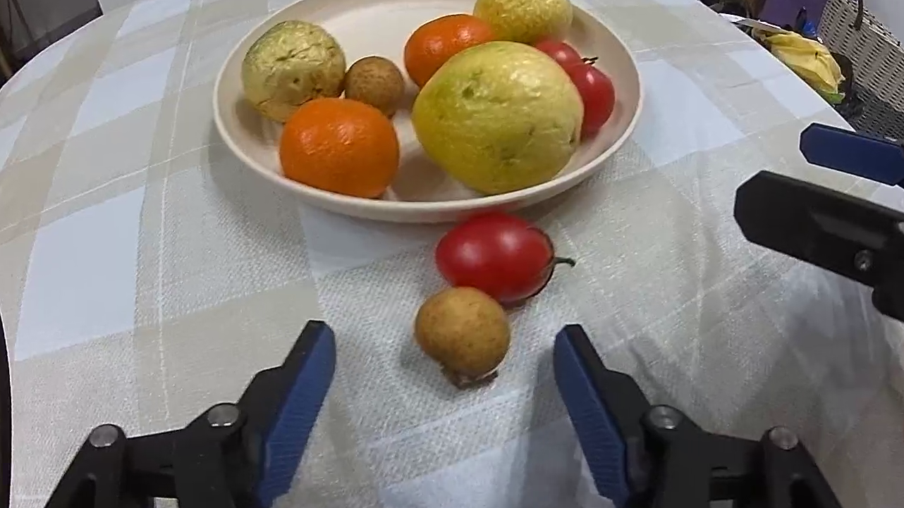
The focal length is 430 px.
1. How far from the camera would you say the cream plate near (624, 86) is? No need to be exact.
215 mm
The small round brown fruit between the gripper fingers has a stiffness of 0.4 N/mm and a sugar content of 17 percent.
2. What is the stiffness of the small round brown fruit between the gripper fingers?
0.4 N/mm
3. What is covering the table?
A checked tablecloth
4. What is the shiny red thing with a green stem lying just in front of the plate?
It is a small tomato.
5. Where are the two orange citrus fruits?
They are on the plate with other fruit.
